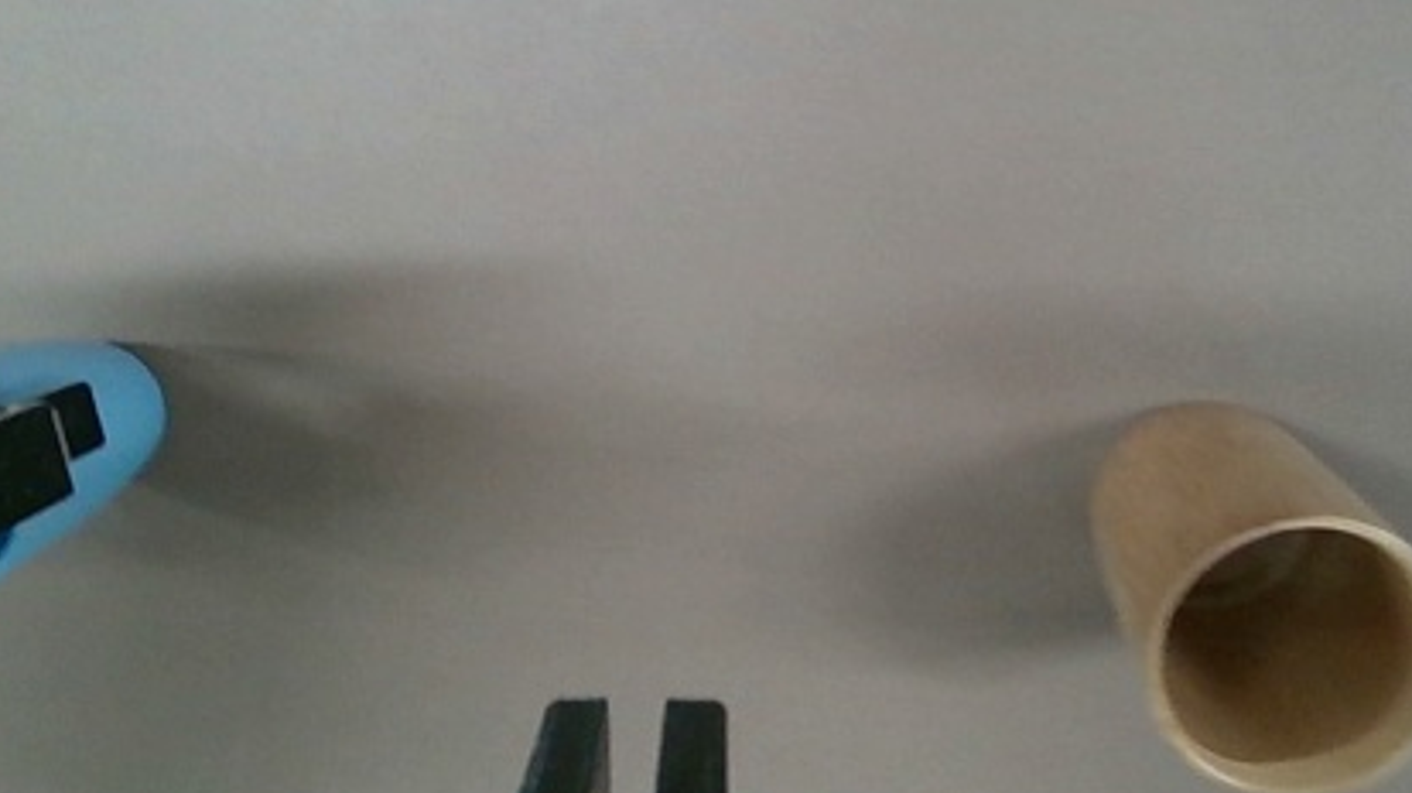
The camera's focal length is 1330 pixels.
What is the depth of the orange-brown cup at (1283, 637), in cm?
43.5
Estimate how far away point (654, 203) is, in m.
0.489
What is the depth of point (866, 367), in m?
0.491
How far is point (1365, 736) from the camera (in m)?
0.375
